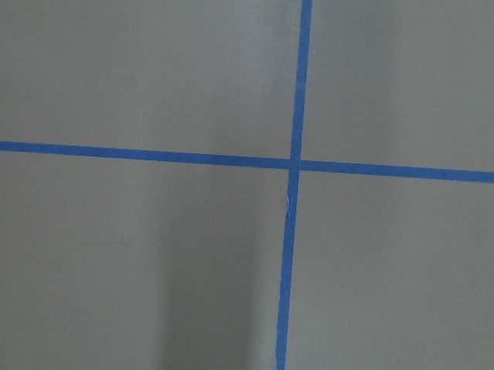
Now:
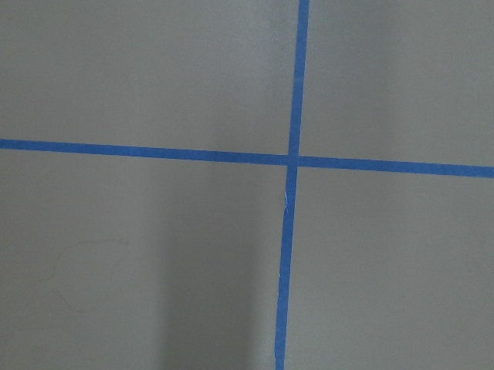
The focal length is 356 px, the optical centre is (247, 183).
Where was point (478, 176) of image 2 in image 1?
[477, 181]
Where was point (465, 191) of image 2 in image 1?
[464, 196]
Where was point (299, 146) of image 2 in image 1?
[300, 151]
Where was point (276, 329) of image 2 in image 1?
[277, 332]
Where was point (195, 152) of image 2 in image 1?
[198, 155]
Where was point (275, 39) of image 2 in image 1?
[278, 45]
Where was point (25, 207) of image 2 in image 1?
[28, 209]
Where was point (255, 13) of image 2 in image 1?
[258, 19]
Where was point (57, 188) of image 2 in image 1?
[61, 190]
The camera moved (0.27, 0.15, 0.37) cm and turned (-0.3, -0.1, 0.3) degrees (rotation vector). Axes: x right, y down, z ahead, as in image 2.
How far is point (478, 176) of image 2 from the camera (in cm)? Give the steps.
Match in image 1: (477, 181)
Lens distortion: small
Corrected for the turn = (477, 181) rotated by (0.3, 0.1, -0.3) degrees = (478, 178)
Disparity in y = 178 − 176 = 2 px, too small to triangulate
Depth by eye ≈ 32.6 cm
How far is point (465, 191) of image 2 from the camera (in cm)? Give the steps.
Match in image 1: (464, 196)
Lens distortion: small
Corrected for the turn = (464, 196) rotated by (0.3, 0.1, -0.3) degrees = (465, 193)
Disparity in y = 193 − 191 = 2 px, too small to triangulate
Depth by eye ≈ 32.6 cm
